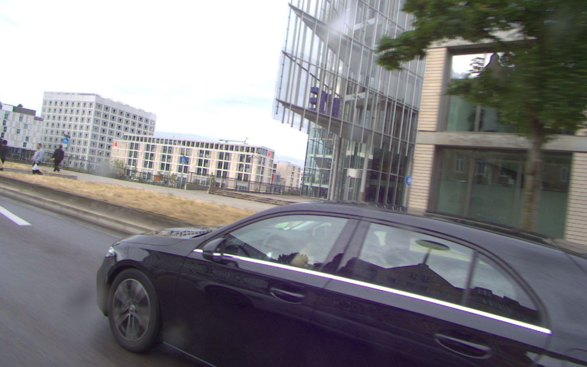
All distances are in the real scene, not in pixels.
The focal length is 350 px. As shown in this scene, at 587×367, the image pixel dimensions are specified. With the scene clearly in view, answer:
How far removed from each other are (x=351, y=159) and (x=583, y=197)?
27.8 metres

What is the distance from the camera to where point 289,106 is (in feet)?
93.3

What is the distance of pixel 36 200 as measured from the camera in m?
9.24

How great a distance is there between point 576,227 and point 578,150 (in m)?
2.36

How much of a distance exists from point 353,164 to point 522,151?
2732 cm

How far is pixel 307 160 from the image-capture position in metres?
48.8

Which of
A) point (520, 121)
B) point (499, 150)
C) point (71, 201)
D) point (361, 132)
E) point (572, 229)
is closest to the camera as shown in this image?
point (520, 121)

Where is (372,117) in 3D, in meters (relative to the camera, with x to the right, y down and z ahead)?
(7.84, -6.28, 34.82)

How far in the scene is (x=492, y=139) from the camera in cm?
1252

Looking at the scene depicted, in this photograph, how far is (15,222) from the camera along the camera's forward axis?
22.3ft

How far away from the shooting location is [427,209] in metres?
13.4

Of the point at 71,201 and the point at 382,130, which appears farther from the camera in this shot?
the point at 382,130

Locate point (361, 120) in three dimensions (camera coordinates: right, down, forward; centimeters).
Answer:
(740, -667, 3841)

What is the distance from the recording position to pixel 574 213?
11.2 meters

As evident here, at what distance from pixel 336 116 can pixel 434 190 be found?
68.2 feet

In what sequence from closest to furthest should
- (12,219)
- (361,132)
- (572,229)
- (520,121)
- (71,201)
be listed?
(12,219) < (520,121) < (71,201) < (572,229) < (361,132)

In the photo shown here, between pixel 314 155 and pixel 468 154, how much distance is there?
31043 millimetres

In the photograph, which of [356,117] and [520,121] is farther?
[356,117]

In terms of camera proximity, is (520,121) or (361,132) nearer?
(520,121)

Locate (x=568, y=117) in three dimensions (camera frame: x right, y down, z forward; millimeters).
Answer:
(5386, -1250, 6915)

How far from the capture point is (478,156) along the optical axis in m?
14.9

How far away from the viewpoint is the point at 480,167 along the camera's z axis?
16135 mm

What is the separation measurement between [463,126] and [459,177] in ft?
6.70
